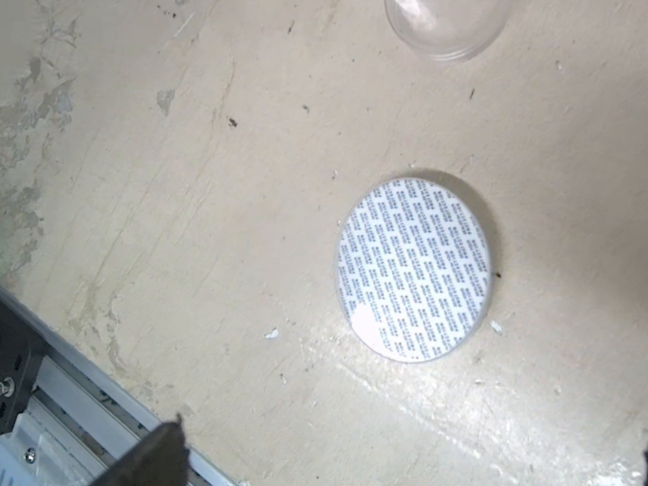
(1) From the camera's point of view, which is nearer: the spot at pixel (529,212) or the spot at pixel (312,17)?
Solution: The spot at pixel (529,212)
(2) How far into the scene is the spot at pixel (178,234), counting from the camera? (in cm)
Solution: 33.1 cm
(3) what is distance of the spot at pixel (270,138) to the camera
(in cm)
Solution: 29.2 cm
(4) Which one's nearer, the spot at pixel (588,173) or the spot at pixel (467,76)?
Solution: The spot at pixel (588,173)
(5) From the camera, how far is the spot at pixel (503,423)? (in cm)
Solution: 21.4 cm
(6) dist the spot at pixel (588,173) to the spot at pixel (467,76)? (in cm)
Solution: 7.5 cm
